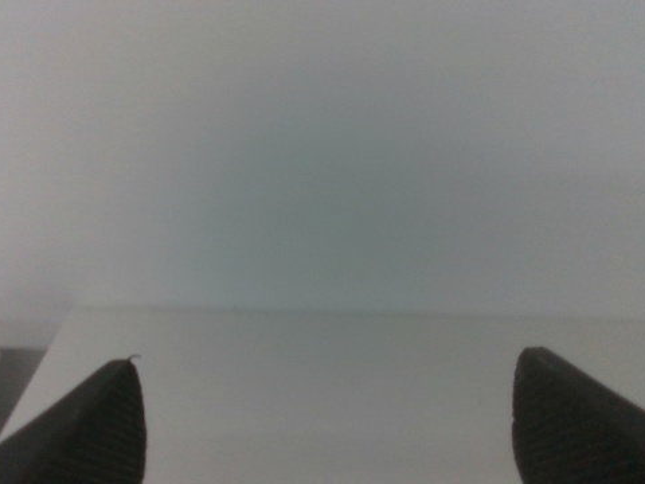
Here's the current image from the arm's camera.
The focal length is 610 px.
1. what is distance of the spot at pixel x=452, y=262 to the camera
About 663 mm
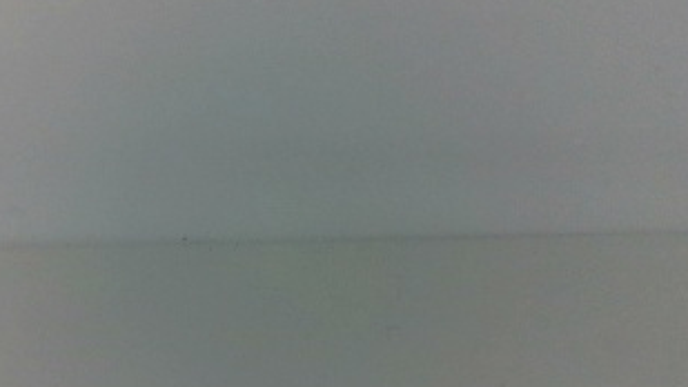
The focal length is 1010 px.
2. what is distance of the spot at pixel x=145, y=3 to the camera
About 597 mm
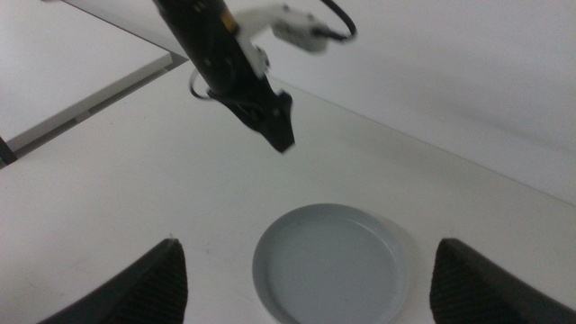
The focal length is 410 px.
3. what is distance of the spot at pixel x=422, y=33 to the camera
About 570 mm
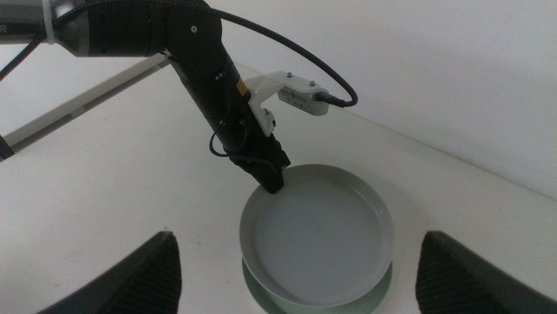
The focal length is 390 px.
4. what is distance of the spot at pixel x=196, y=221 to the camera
About 555 mm
